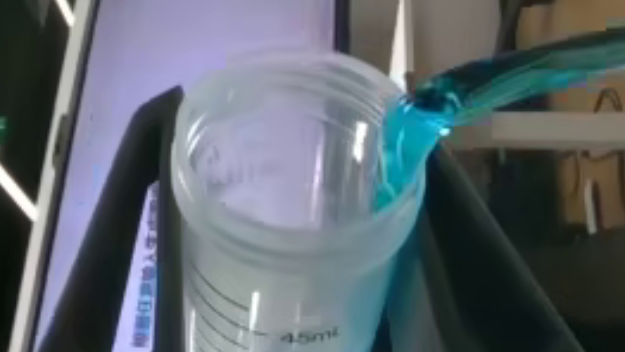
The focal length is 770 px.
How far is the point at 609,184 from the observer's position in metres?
2.44

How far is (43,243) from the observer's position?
2.88 metres

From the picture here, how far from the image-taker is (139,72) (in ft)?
10.30

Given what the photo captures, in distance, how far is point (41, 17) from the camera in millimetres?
5718

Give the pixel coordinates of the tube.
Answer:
(274, 322)

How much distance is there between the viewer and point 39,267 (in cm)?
283.6

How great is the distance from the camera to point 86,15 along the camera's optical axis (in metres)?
3.23

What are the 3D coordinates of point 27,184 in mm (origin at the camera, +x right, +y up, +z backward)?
(-2176, -64, -5633)

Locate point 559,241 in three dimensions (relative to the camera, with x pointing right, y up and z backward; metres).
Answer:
(0.811, -0.215, -2.696)

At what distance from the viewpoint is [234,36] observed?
10.464ft

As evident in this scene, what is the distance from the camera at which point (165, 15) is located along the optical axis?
3.23 metres
